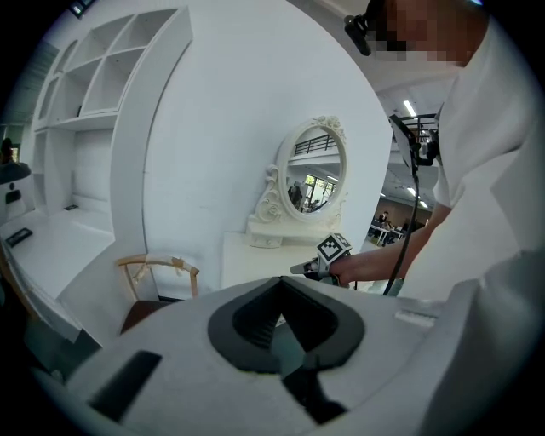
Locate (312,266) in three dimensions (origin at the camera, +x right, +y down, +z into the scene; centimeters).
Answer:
(10.7, 14.3, 35.4)

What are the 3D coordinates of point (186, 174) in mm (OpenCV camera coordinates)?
(-478, -228, 597)

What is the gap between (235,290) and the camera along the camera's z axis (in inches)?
3.28

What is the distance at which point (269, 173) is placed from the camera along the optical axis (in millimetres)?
705

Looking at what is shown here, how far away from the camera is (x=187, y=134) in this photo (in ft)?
1.743

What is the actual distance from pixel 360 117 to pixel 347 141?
1.008ft

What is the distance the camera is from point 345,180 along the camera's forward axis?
0.870m

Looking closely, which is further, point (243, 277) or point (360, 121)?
point (360, 121)

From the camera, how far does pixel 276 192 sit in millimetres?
724

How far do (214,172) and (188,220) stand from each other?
319mm

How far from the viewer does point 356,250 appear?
4.140 ft

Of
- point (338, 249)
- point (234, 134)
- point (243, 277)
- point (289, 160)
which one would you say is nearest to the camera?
point (338, 249)

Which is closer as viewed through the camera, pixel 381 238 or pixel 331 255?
pixel 331 255

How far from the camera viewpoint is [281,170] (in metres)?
0.688

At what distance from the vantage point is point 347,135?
31.91 inches

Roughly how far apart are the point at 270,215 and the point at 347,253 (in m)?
0.501

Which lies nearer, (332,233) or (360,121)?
(332,233)

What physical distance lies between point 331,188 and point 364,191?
1.367 ft

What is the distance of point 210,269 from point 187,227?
33.4cm

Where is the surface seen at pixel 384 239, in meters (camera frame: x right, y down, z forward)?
(5.548, 1.156, 5.348)

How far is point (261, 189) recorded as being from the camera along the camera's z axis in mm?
749

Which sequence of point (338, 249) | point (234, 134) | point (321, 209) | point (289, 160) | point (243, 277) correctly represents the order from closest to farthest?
point (338, 249) < point (243, 277) < point (234, 134) < point (289, 160) < point (321, 209)

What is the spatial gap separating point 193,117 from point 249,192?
52.3 cm
